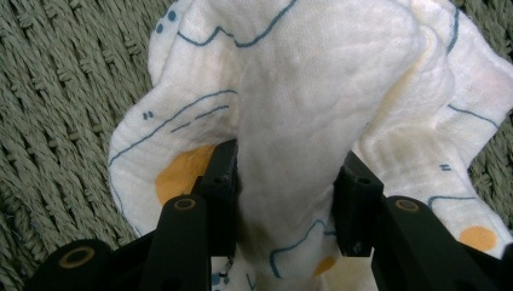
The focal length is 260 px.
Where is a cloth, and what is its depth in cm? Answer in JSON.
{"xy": [313, 79], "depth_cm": 7.4}
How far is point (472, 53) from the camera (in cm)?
8.4
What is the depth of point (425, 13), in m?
0.082
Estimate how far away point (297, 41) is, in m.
0.074
